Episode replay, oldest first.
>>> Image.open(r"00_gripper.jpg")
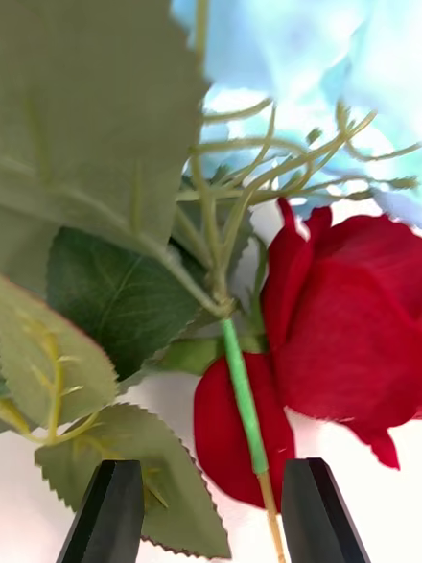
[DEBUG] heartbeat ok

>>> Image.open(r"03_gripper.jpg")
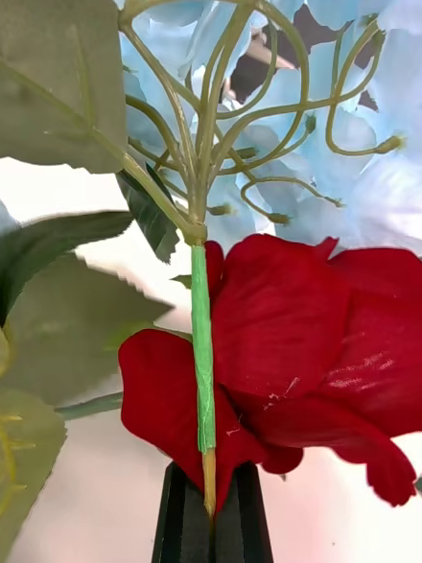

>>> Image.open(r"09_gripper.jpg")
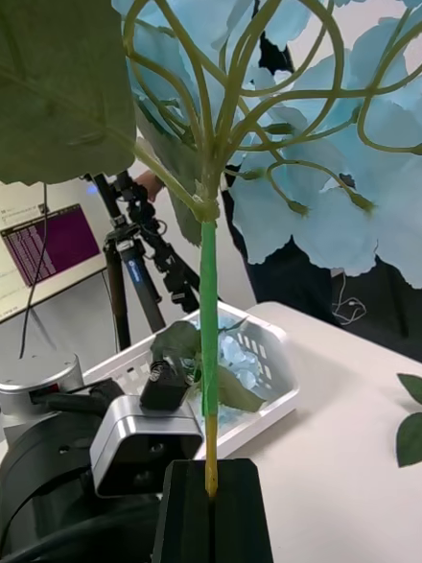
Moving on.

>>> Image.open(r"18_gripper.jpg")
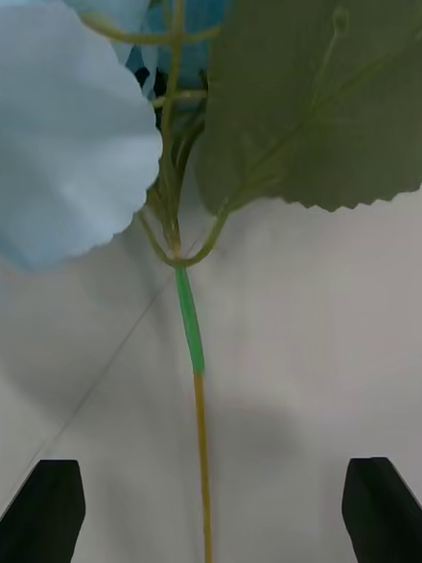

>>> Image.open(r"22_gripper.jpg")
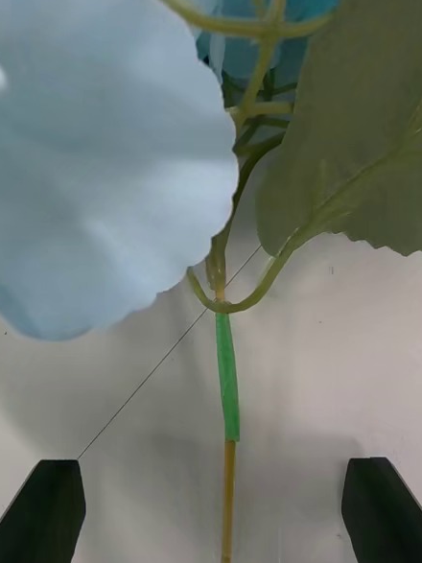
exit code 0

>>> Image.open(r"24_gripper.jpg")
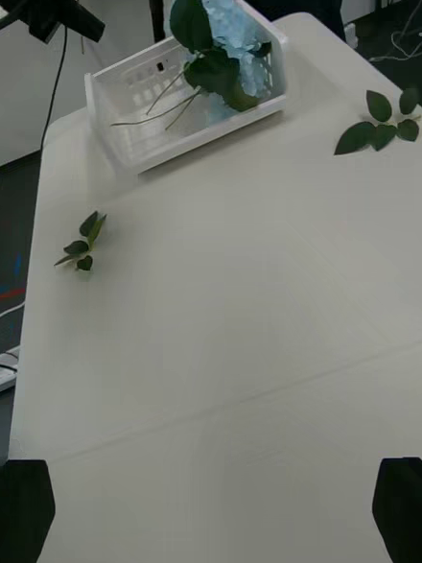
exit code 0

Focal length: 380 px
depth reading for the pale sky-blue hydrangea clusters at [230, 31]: 63.7 cm
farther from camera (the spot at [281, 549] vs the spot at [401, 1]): the spot at [401, 1]
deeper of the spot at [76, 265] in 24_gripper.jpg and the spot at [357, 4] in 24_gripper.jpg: the spot at [357, 4] in 24_gripper.jpg
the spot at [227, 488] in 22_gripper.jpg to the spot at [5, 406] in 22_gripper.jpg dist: 7.7 cm
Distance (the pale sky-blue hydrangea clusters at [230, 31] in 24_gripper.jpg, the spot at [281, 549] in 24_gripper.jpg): 73.3 cm
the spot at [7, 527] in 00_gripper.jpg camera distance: 11.6 cm
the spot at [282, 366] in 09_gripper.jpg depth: 56.3 cm
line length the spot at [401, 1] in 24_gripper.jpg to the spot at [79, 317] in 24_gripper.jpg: 265.1 cm
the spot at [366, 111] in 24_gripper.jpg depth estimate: 64.0 cm
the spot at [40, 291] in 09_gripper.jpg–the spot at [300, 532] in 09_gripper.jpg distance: 155.3 cm
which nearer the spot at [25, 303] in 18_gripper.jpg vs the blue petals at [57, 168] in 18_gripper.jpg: the blue petals at [57, 168] in 18_gripper.jpg
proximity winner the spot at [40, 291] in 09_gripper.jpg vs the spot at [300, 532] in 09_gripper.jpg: the spot at [300, 532] in 09_gripper.jpg
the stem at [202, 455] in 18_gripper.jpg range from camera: 12.8 cm
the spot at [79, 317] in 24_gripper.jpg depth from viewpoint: 57.0 cm
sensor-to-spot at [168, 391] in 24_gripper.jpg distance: 45.9 cm
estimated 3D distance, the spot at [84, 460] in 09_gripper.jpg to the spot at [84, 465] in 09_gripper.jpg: 0.4 cm
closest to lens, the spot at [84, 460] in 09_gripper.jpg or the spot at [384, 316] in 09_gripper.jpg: the spot at [84, 460] in 09_gripper.jpg
